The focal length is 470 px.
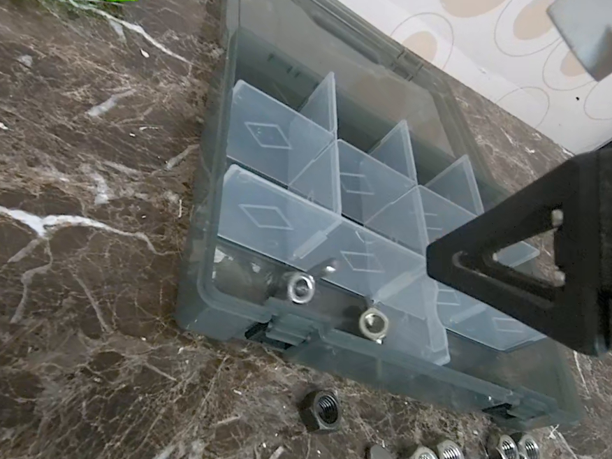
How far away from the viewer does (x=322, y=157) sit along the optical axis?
0.31 metres

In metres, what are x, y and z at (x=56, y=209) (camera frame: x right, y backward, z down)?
(-0.130, -0.233, -0.009)

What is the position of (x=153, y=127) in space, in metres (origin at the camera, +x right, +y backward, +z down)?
(-0.100, -0.300, -0.061)

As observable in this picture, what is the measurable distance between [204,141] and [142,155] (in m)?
0.04

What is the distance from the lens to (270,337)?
0.808ft

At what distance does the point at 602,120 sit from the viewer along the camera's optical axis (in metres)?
0.83

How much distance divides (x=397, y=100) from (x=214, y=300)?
1.262ft

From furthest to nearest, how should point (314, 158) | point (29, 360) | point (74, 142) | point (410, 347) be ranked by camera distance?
point (314, 158), point (410, 347), point (74, 142), point (29, 360)

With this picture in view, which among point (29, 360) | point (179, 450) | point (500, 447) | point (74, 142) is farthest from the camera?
point (500, 447)

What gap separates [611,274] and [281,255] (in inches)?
6.85

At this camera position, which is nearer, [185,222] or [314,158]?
[185,222]

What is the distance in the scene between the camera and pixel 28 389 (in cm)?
18.7

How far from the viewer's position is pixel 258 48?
33.3 cm

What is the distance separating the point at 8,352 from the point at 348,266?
197 mm

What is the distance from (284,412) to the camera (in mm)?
258

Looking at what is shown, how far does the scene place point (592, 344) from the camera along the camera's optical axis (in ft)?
0.58

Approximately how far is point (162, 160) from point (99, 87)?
0.06 metres

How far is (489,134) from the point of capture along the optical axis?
64.5 cm

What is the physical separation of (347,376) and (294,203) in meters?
0.11

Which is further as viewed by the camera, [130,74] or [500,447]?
[500,447]

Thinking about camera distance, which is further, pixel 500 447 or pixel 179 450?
pixel 500 447

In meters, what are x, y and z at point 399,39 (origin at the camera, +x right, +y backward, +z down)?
(0.122, -0.664, -0.238)

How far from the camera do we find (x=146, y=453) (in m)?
0.20
